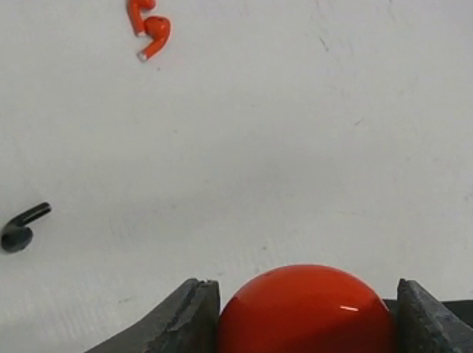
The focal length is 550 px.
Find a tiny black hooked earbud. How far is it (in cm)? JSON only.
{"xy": [16, 236], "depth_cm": 26.7}
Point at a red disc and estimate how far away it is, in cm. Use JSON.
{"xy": [305, 334], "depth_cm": 13.7}
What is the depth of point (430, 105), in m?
0.506
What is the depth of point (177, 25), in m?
0.364
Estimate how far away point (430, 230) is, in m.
0.462
